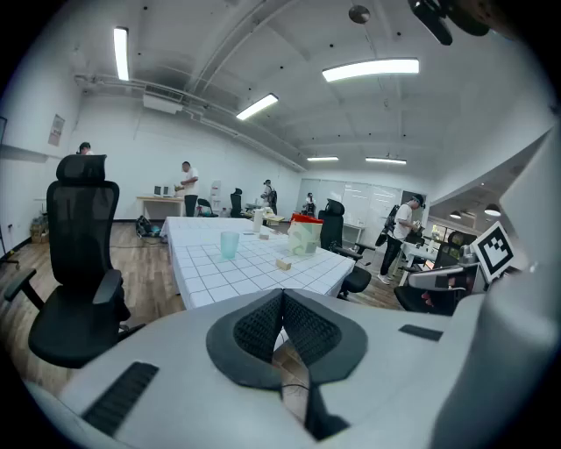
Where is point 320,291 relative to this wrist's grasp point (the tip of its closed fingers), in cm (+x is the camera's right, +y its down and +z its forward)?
(12.1, 17.1, 29.3)

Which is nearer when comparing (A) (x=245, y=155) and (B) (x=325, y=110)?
(B) (x=325, y=110)

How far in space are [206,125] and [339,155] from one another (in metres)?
5.172

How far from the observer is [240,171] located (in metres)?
4.214

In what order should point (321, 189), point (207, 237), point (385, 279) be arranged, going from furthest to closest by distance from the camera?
point (321, 189) > point (385, 279) > point (207, 237)

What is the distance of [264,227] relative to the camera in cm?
123.1

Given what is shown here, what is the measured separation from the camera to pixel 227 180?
155.51 inches

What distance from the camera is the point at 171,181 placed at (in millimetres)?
2769

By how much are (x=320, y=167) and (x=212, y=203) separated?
4840mm

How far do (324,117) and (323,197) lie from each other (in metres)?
3.179

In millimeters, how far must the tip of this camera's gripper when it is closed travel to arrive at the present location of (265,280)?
345

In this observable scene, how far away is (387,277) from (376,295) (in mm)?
855

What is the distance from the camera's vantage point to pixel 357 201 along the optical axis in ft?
15.450

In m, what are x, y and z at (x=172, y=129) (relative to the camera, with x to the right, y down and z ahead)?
(-2.841, -2.467, 2.415)

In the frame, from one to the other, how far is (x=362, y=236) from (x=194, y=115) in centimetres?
651.2

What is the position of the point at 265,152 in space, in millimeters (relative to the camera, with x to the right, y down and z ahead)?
(-634, -2793, 4758)

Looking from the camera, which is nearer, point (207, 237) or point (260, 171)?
point (207, 237)

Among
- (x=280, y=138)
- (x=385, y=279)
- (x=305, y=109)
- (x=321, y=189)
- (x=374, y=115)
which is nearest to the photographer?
(x=385, y=279)

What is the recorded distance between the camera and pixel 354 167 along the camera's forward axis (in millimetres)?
4748

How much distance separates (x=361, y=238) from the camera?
14.891 feet

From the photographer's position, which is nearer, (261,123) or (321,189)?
(261,123)

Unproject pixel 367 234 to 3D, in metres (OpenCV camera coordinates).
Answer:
(3.195, 0.395, 4.407)

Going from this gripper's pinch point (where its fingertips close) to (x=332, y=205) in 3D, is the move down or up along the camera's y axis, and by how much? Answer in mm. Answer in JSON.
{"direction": "up", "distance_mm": 247}

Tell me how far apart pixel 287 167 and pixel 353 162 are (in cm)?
289.3

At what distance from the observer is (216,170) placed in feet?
11.931

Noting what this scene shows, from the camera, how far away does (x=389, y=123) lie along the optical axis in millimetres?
2519

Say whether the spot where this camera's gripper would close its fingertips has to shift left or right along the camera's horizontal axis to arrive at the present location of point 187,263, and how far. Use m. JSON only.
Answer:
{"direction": "left", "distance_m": 0.339}
